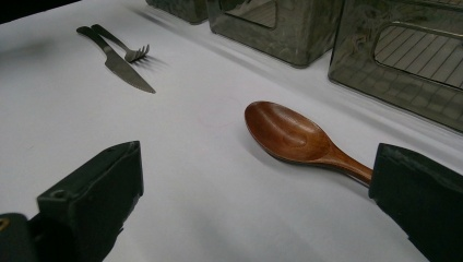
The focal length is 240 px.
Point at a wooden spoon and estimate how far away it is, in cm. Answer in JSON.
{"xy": [295, 135], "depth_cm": 16.1}
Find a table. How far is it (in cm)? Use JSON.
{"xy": [257, 186], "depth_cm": 15.2}
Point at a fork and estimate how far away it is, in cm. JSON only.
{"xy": [128, 51], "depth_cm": 29.5}
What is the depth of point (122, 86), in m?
0.25
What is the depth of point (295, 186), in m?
0.15
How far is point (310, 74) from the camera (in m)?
0.23
